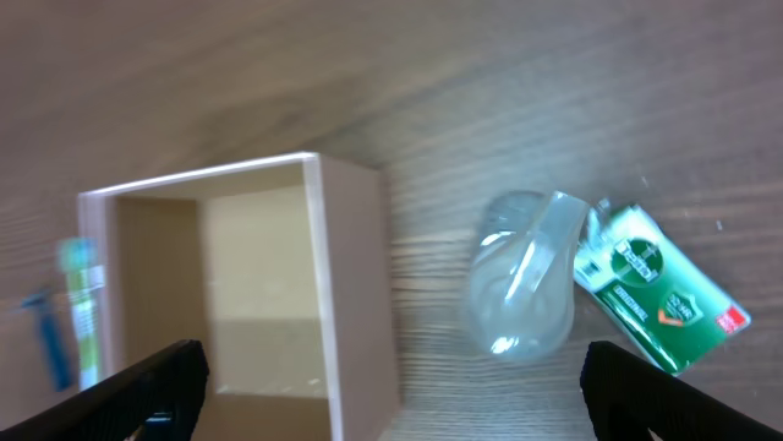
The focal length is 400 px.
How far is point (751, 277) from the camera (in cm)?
23.4
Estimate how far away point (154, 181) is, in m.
0.270
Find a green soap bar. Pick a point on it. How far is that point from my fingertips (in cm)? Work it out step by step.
Where the fingertips would meet: at (387, 364), depth ≈ 9.5 cm
Green soap bar: at (673, 310), depth ≈ 22.5 cm
Forward = object depth - fingertip depth = 22.5 - 9.5 = 13.0 cm
Right of the fingertips ≈ 16.3 cm
Down from the fingertips ≈ 1.7 cm
Total distance = √(forward² + right² + down²) = √(13.0² + 16.3² + 1.7²) = 20.9 cm
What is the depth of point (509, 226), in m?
0.283
